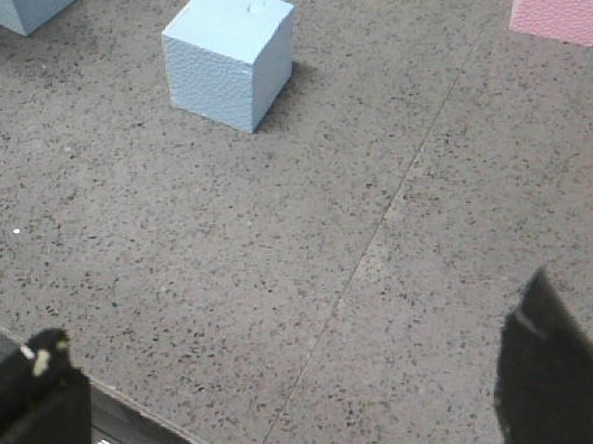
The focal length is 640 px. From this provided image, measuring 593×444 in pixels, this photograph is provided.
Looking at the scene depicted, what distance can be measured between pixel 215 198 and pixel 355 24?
0.618ft

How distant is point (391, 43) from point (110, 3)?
0.695 feet

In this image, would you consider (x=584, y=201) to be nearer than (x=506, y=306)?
No

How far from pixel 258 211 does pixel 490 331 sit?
14.0 centimetres

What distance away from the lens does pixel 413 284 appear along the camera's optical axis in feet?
1.144

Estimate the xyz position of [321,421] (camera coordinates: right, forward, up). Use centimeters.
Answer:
(1.1, 30.5, -9.3)

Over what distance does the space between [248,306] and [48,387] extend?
237mm

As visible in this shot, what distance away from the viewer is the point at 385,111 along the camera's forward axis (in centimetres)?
42.2

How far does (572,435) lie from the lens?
92 mm

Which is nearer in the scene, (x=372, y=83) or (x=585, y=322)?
(x=585, y=322)

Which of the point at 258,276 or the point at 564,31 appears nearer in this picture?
the point at 258,276

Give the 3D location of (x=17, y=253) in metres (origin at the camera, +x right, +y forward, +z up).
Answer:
(-0.152, 0.347, -0.017)

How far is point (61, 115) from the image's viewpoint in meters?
0.407

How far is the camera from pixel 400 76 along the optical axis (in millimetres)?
442

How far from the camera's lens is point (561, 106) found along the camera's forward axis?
17.05 inches

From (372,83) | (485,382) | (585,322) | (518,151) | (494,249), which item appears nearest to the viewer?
(485,382)

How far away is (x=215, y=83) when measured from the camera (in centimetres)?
38.1

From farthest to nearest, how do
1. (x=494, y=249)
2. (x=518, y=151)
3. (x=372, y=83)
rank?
(x=372, y=83) → (x=518, y=151) → (x=494, y=249)

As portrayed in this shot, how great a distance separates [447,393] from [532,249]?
0.103 meters

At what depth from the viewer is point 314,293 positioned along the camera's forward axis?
13.49 inches

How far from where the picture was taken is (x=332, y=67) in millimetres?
444

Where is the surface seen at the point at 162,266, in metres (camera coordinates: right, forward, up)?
(-0.073, 0.347, -0.024)

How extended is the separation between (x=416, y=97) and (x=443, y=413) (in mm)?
212
